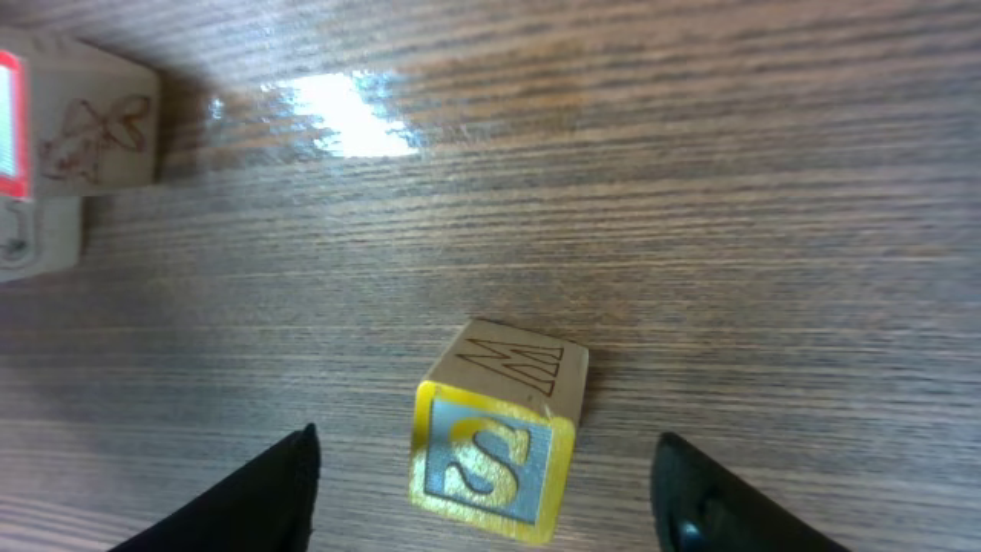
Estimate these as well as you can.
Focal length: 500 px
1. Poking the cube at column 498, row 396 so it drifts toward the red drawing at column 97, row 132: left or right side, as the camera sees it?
right
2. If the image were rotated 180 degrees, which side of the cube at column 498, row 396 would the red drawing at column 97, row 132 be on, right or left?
right
